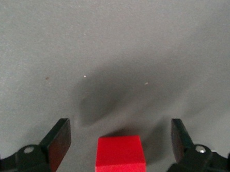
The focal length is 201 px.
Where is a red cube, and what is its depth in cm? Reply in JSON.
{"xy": [121, 157], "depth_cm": 13.4}
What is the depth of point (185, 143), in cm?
11.6
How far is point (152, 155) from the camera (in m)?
0.166
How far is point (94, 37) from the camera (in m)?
0.146
